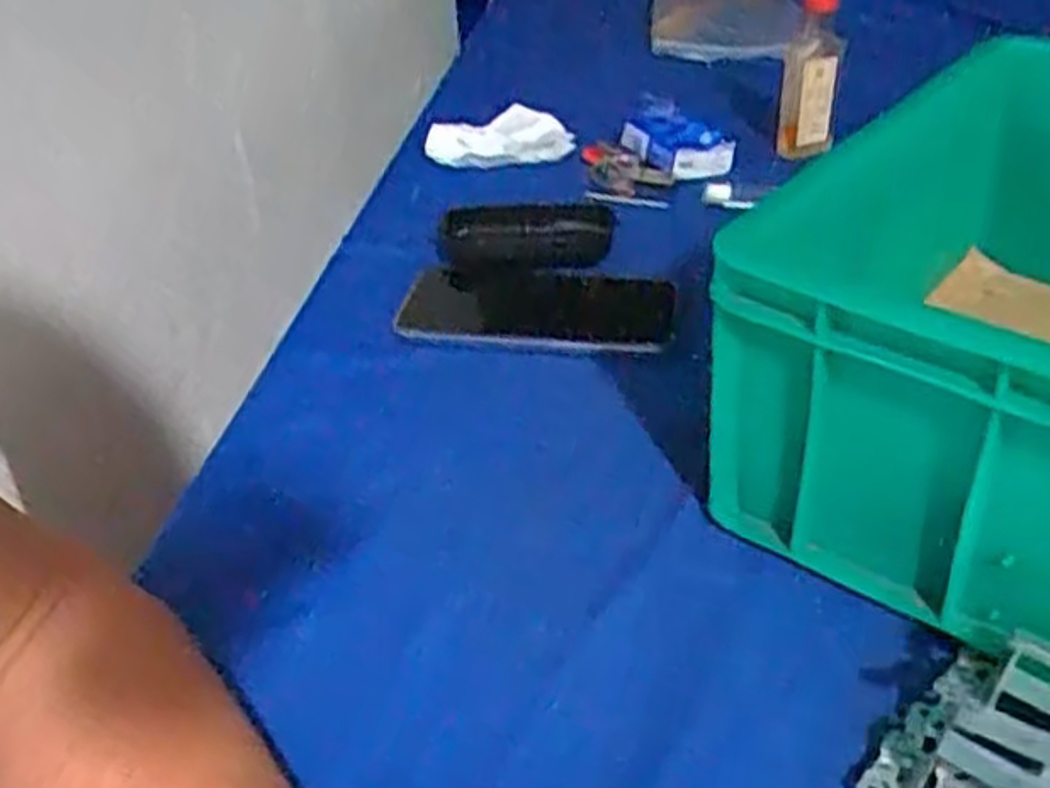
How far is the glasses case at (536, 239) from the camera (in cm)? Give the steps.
Edge pixels: (436, 237), (613, 233)
True span ≈ 11.6 cm
Span in pixels = sqrt((613 - 436)^2 + (237 - 233)^2) = 177 px
Focal length ≈ 1080 px
Distance = focal length * true span / span in pixels = 1080 * 11.6 / 177 = 70.8 cm
